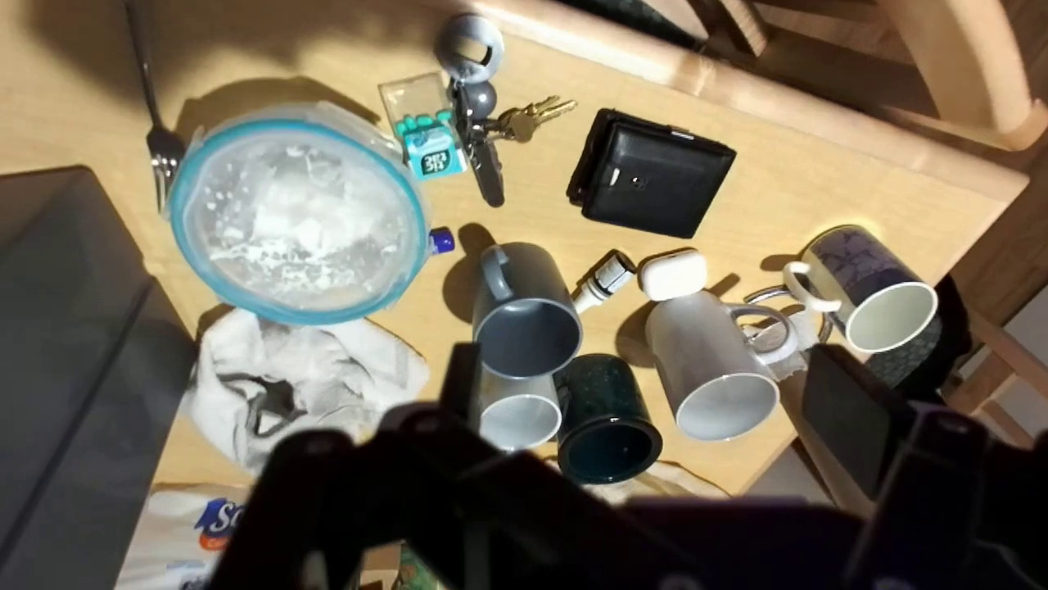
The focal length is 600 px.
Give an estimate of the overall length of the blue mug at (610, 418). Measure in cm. 13.2
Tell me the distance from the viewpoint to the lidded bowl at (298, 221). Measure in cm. 39.6
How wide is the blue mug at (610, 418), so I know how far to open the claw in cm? 8.3
